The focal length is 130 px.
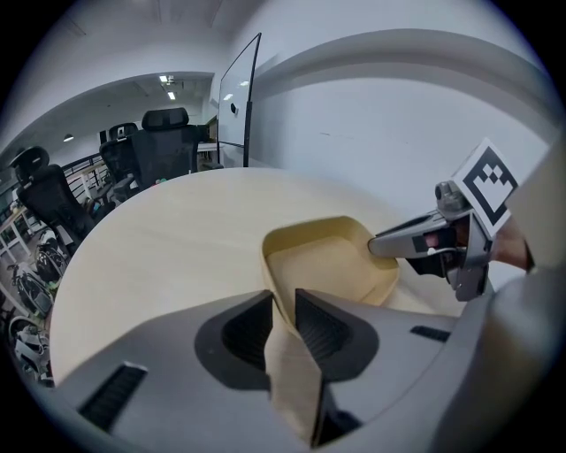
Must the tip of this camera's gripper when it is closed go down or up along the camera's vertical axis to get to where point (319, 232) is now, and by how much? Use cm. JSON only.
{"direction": "up", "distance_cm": 4.6}

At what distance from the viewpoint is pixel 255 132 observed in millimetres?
1393

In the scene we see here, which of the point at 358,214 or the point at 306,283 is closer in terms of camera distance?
the point at 306,283

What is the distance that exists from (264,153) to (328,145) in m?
0.819

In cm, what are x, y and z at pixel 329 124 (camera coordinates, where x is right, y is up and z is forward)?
(27.9, 61.1, 65.5)

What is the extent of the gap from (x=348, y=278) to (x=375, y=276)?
0.038 m

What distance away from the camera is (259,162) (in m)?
1.441

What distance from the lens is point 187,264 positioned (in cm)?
16.2

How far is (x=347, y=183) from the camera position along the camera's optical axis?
67.5 cm

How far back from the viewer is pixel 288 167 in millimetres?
1048

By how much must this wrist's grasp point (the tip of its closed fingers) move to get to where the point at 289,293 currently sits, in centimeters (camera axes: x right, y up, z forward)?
(0.0, -1.9, 2.5)

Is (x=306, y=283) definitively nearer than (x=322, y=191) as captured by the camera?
Yes

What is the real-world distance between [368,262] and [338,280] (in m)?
0.052

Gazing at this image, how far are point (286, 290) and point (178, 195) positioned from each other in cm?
39.2

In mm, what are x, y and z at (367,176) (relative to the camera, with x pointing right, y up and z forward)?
(420, 248, 572)

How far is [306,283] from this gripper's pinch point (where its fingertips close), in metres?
0.041

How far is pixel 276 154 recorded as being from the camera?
1.151 meters

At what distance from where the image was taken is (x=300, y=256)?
0.521 ft

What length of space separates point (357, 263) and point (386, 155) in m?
0.609

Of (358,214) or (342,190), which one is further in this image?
(342,190)

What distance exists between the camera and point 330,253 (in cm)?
16.7

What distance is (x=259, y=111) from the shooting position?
1.212 metres

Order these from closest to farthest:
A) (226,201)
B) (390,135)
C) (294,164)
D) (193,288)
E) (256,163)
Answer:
(193,288) < (226,201) < (390,135) < (294,164) < (256,163)

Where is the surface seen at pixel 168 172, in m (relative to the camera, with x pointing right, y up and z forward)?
(-0.885, 0.416, 0.803)

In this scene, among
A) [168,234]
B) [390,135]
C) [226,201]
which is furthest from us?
[390,135]

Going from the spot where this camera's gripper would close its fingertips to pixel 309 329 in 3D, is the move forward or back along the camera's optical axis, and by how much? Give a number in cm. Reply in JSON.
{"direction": "back", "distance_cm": 2.7}

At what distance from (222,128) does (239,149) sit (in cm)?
54.6
